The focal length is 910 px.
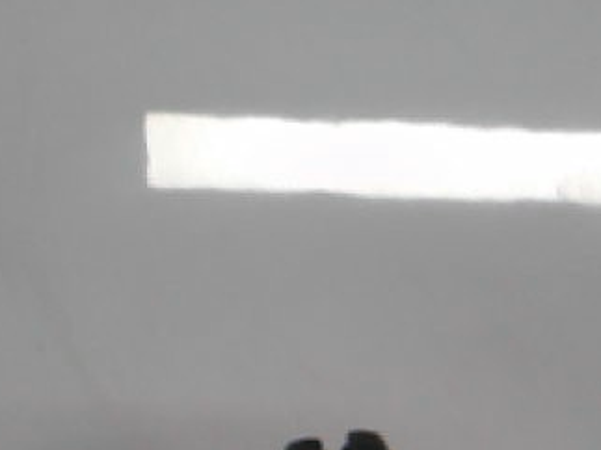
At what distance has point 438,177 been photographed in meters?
0.210

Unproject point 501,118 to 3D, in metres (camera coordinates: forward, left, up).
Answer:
(0.211, -0.047, 0.025)

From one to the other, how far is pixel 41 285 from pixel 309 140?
2.74 inches

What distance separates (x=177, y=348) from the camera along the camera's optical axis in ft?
0.672

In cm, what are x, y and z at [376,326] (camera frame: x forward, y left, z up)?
(20.6, -1.7, -2.3)

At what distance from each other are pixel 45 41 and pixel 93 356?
0.074m

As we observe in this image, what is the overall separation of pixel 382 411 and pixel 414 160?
2.28 inches

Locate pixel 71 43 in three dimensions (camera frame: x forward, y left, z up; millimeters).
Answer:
(216, 53, 42)

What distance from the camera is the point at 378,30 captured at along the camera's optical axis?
0.215m

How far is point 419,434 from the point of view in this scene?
0.196m

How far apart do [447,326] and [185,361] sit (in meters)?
0.060

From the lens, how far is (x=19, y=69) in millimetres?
215

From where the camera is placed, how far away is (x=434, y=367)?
0.202 metres

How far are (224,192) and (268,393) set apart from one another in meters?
0.048

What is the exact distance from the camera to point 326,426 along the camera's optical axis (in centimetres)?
19.7

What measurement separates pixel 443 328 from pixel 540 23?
2.96 inches

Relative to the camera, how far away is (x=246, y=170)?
0.213 m

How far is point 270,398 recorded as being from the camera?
0.200m
